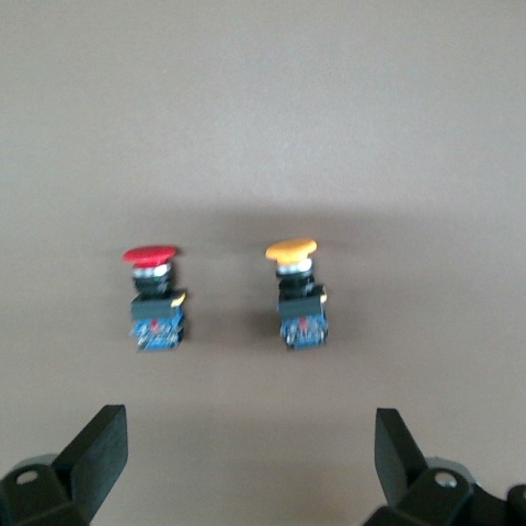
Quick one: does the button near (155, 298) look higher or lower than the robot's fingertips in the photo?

Higher

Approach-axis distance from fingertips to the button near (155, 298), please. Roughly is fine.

0.17 m

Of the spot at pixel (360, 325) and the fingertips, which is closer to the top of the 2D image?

The spot at pixel (360, 325)

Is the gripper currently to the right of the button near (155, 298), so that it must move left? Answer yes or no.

Yes

